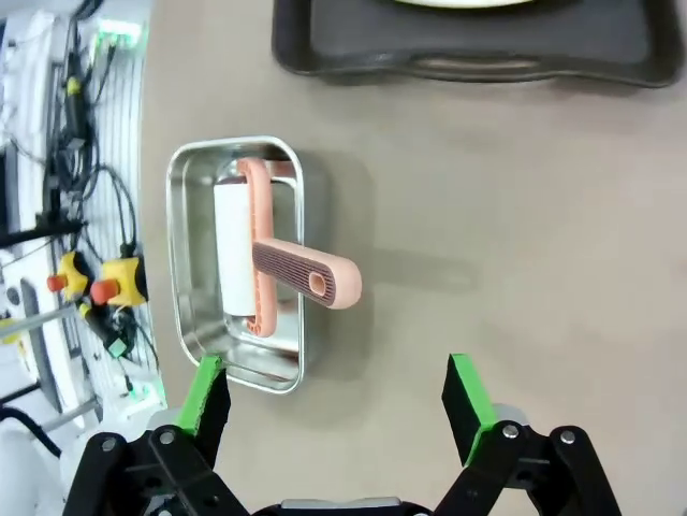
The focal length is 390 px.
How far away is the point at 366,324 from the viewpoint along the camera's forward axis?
29.6 centimetres

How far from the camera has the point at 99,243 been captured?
26.88 inches

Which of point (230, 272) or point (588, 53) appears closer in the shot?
point (588, 53)

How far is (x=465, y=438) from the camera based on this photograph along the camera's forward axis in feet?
0.351

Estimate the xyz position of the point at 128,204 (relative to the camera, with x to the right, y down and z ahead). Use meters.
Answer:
(-0.384, -0.106, 0.615)

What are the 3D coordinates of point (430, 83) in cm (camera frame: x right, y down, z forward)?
(5.9, -12.3, 24.1)

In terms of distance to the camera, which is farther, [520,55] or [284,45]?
[284,45]

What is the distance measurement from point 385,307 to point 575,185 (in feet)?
0.525

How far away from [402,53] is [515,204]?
0.421 feet

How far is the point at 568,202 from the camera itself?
8.61 inches

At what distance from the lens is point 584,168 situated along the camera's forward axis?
0.688ft

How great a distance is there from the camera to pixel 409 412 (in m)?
0.295

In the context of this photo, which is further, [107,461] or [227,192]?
[227,192]

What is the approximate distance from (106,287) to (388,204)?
509 mm

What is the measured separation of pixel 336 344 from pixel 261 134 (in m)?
0.182

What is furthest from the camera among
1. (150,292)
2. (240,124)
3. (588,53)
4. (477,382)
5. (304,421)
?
(150,292)

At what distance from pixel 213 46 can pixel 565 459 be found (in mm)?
384

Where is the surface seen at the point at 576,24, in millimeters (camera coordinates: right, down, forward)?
(152, -157, 188)

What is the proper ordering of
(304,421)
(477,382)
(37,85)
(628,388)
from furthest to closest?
(37,85)
(304,421)
(628,388)
(477,382)

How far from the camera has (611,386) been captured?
0.223m

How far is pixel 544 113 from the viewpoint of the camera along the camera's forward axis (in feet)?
0.702

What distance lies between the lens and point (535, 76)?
184 mm

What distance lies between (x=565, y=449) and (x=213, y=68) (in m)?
0.371
